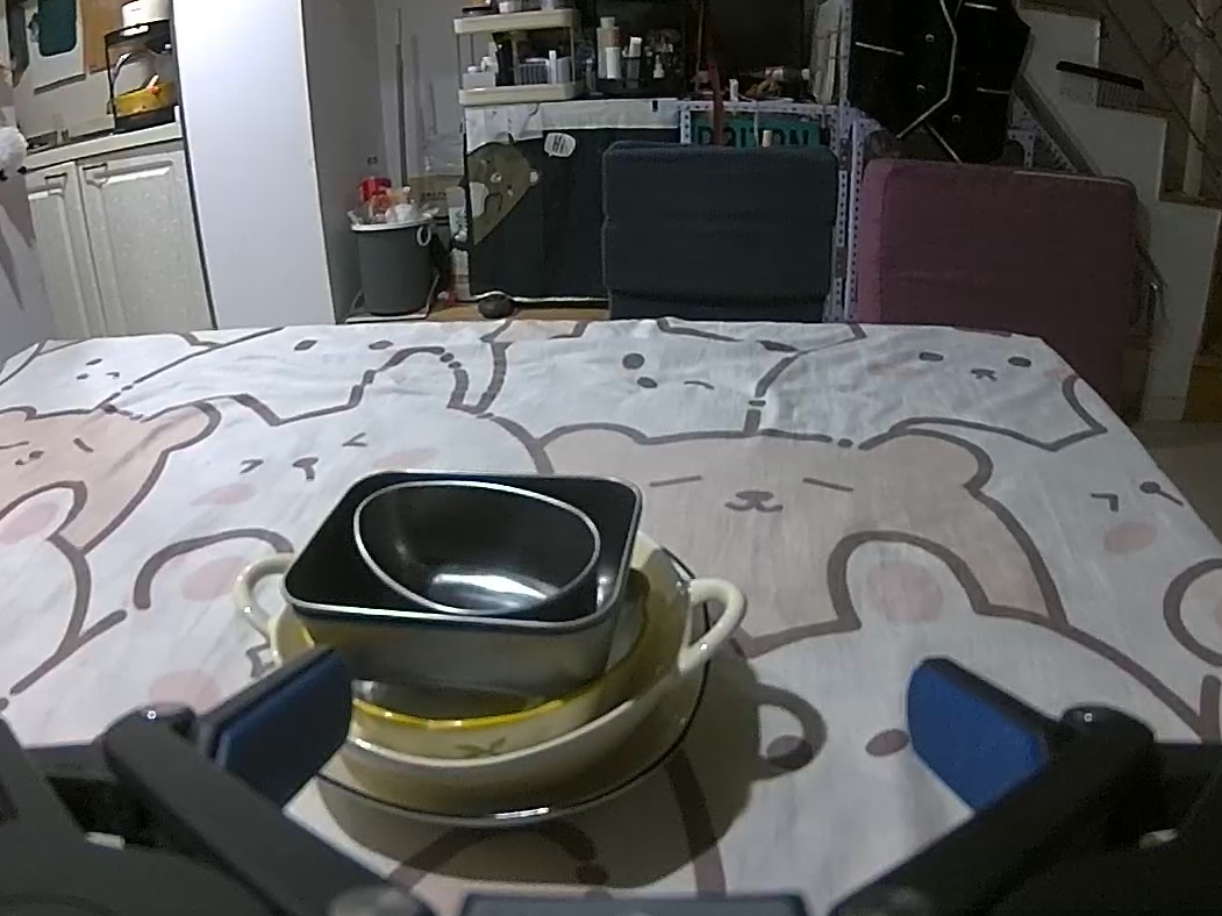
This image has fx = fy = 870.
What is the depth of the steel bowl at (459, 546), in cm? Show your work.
Real size ≈ 10.7 cm
Edges: (354, 541), (599, 555)
Size in pixels = √((599 - 354)² + (555 - 541)²) = 245 px
Distance from the camera = focal length × real size / size in pixels = 870 × 10.7 / 245 = 38.0 cm
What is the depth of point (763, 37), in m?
2.44
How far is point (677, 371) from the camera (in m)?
0.76
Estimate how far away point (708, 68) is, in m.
2.30
